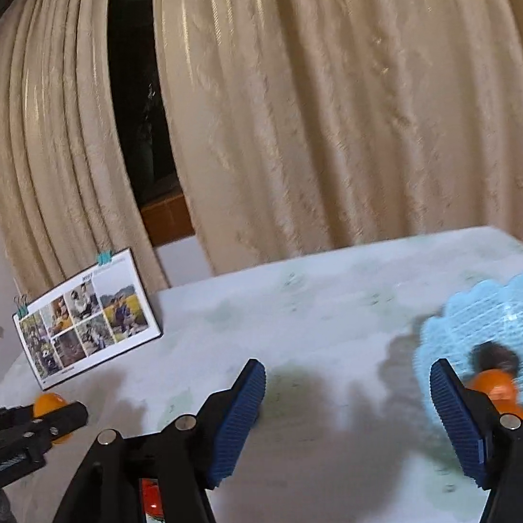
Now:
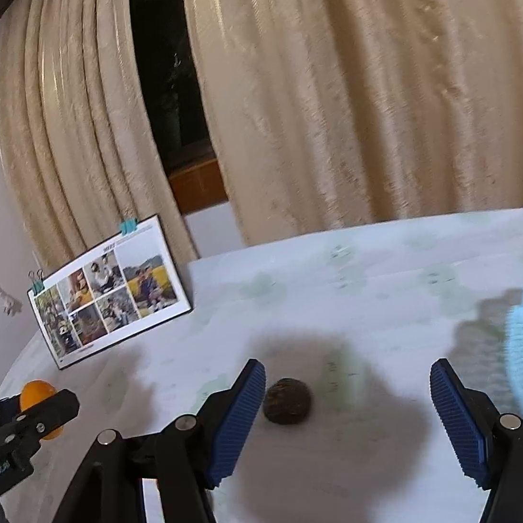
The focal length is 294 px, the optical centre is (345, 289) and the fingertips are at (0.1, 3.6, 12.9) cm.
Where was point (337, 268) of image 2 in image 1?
[289, 294]
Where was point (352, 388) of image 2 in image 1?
[296, 397]
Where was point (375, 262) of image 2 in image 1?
[324, 287]
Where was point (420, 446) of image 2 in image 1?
[357, 445]
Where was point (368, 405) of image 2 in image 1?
[309, 412]
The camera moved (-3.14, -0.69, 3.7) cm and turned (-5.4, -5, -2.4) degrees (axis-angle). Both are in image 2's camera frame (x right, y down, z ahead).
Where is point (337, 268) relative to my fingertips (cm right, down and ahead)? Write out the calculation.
Same point in image 1: (289, 294)
Lens distortion: small
With the camera's turn undone = (289, 294) rotated by (5.4, 5, 2.4) degrees = (316, 265)
Parallax in x = 316 - 337 = -21 px
Pixels from centre = 316 - 345 = -29 px
Depth = (focal length * move right - pixels from centre * move ahead) / parallax = (294 * (-3.14) - (-29) * 3.7) / (-21) = (-923.16 - (-107.3)) / (-21) = -815.86 / (-21) = 38.9 cm
Right of the camera = (x - centre x) * depth / focal length = (337 - 345) * 38.9 / 294 = -1.1 cm
Down from the camera = (y - centre y) * depth / focal length = (268 - 289) * 38.9 / 294 = -2.8 cm
From the fingertips = (right, down, depth) - fingertips = (-1.1, -2.8, 38.9) - (0.1, 3.6, 12.9) = (-1.2, -6.4, 26.0) cm
Between the fingers? no
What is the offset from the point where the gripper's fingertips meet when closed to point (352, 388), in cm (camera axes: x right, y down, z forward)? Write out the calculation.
Same point in image 1: (296, 397)
Lens distortion: too large to triangulate
Estimated depth ~ 22.7 cm
Right of the camera ~ 0.6 cm
Down from the camera ~ 7.9 cm
From the fingertips = (right, down, depth) - fingertips = (0.6, 7.9, 22.7) - (0.1, 3.6, 12.9) = (0.5, 4.3, 9.8) cm
Between the fingers? no
